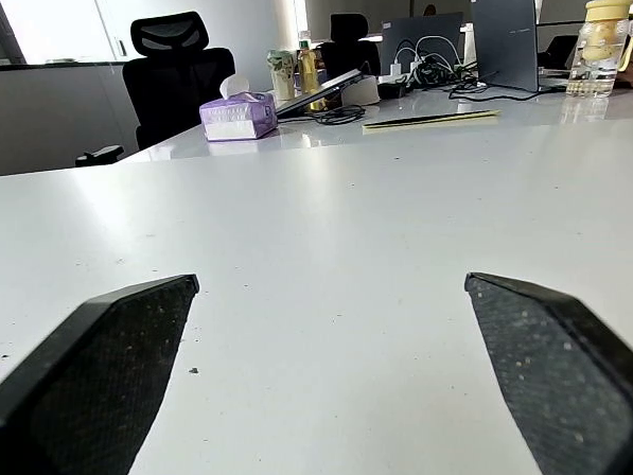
Assess if the surface at (100, 385) is at a larger distance from the camera than the surface at (346, 329). Write 1 for yes and 0 for no.
Answer: 0
If you measured straight from the surface at (585, 187) to the surface at (100, 385) with a ruler, what would you get?
Answer: 0.376 metres.
How far back from the lens is the surface at (371, 409)?
Answer: 0.120 metres.
How far off is the surface at (171, 247) from whoever took this picture?
Answer: 0.269 metres.
Give an estimate of the distance between the surface at (324, 88) and the surface at (171, 247).
Answer: 0.707 metres.
Checking: how far is the surface at (324, 88) from my camera right now?
Answer: 0.846 metres.
Which has more distance from the camera: the surface at (585, 187) or the surface at (220, 312)?
Answer: The surface at (585, 187).
